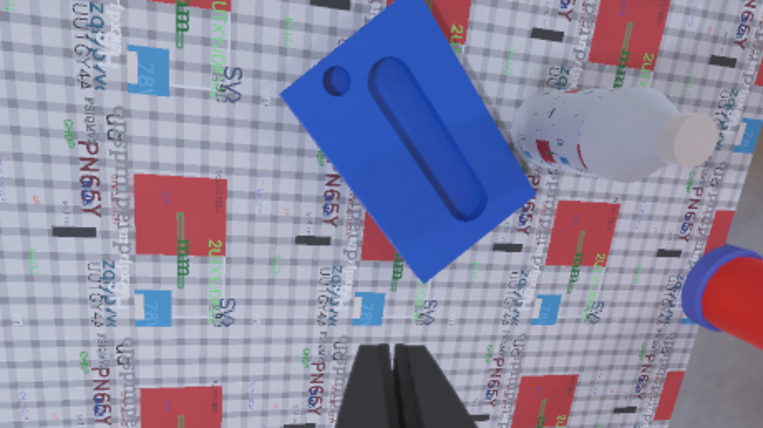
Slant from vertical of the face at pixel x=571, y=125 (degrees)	0 deg
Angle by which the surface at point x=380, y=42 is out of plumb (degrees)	90 deg
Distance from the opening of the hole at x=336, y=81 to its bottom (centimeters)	1.3 cm
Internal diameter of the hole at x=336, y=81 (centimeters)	2.1 cm
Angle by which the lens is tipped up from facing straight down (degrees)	20 deg
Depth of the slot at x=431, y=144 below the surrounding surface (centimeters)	1.4 cm
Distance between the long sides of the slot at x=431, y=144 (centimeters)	3.5 cm
